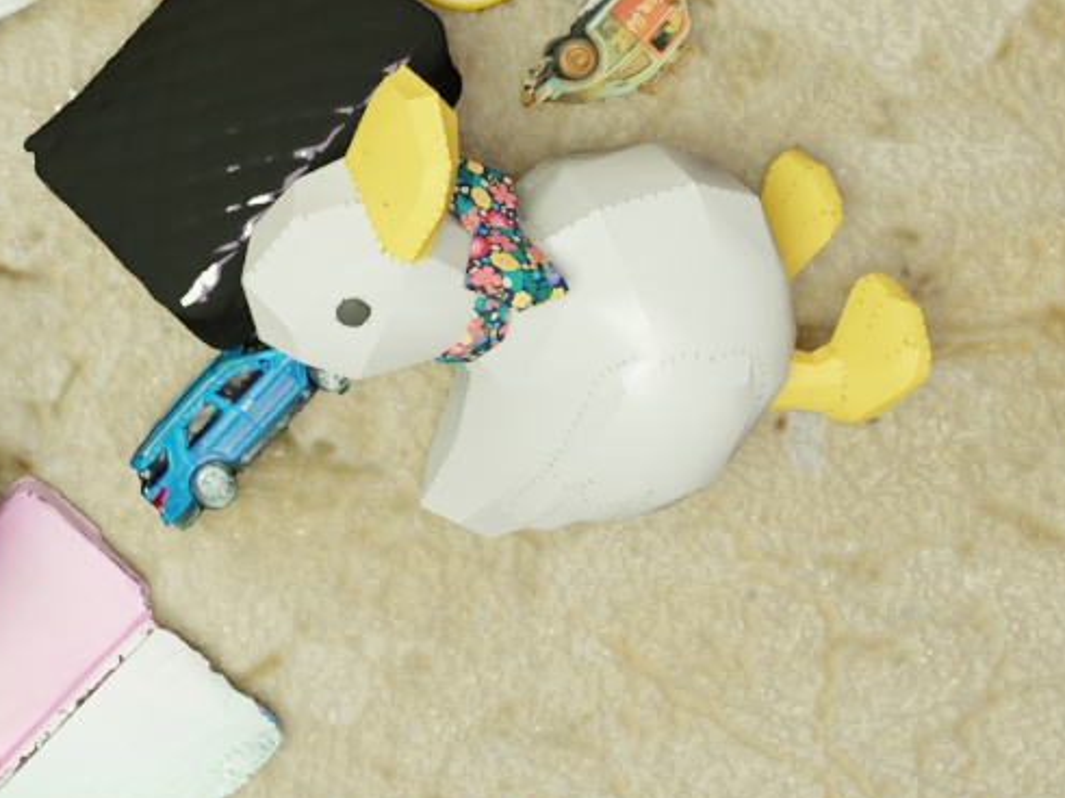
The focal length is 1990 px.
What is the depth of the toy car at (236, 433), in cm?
82.8
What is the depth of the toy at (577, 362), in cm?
77.0
